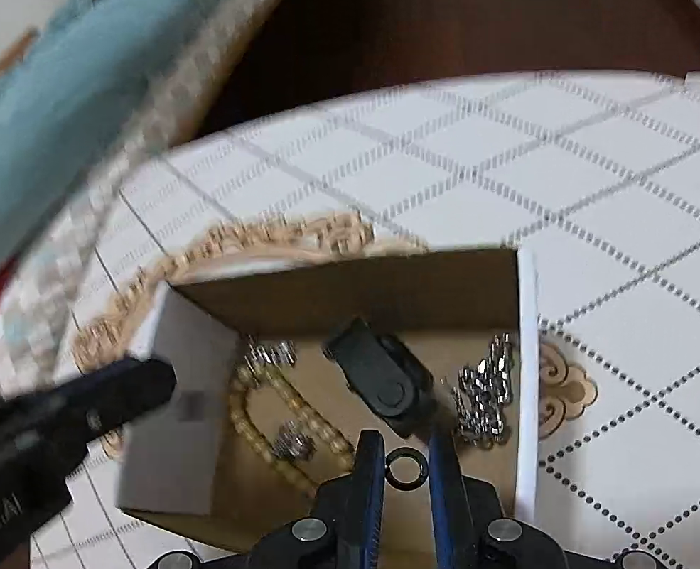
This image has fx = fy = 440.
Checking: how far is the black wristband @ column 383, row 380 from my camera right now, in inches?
6.4 inches
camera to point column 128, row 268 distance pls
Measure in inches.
14.3 inches
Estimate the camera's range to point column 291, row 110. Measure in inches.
46.2 inches
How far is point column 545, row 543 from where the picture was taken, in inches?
2.4 inches
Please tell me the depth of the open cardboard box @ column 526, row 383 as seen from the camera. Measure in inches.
5.0 inches
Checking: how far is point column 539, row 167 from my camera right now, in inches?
9.8 inches
